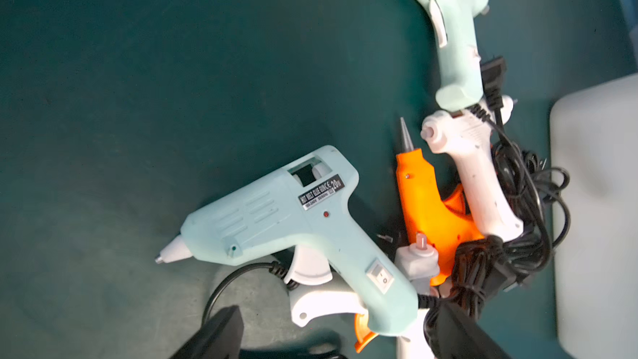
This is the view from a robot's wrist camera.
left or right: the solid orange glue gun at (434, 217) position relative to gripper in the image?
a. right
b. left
a
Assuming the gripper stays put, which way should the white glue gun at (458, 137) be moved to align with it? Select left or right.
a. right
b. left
b
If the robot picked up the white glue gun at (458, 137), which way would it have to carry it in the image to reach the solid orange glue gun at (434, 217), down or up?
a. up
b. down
b
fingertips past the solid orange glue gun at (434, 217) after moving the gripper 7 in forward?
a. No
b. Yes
b
